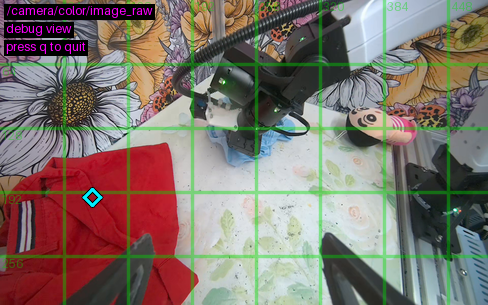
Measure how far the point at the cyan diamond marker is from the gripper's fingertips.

Approx. 15.0 inches.

